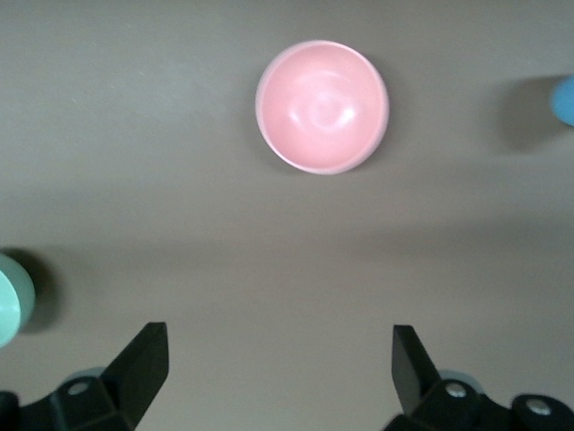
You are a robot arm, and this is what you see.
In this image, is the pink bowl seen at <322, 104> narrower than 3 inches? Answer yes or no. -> No.
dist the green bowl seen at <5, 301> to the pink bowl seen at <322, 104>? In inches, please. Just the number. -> 20.6
